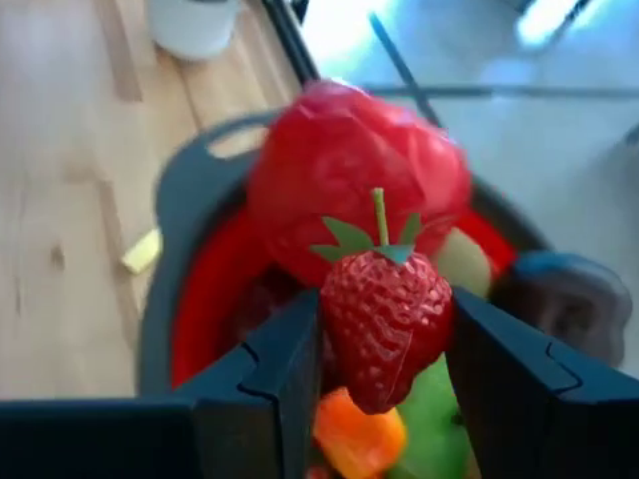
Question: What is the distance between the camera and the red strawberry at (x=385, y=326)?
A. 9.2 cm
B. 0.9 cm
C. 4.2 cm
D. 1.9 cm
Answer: A.

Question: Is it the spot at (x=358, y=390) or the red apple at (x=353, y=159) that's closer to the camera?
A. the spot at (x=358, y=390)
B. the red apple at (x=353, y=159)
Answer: A.

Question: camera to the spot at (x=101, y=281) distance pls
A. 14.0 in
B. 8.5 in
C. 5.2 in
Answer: A.

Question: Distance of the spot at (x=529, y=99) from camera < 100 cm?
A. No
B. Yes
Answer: A.

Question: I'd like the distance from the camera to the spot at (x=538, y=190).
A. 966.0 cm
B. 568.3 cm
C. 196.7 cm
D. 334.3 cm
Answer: C.

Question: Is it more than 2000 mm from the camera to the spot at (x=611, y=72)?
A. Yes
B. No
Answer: A.

